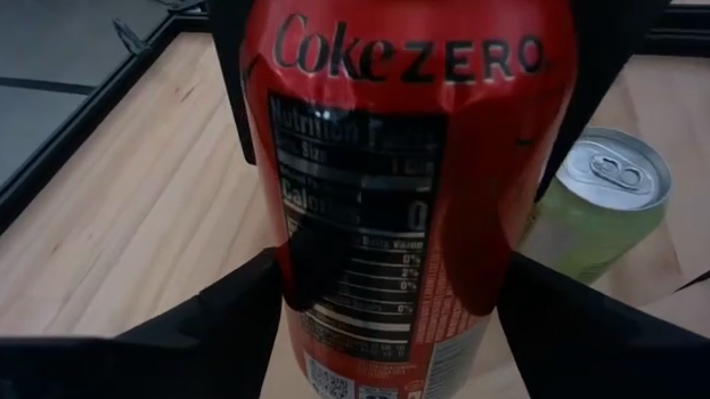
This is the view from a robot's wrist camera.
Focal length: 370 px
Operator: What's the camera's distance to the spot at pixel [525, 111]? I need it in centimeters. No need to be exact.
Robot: 6 cm
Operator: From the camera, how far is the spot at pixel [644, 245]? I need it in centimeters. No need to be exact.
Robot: 28 cm
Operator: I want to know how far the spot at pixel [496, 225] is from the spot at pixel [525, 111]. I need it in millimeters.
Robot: 24 mm
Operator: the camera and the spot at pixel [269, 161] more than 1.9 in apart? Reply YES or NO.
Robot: YES
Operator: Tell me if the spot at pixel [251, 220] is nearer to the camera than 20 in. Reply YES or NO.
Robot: YES
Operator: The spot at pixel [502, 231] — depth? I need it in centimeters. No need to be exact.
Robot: 8 cm
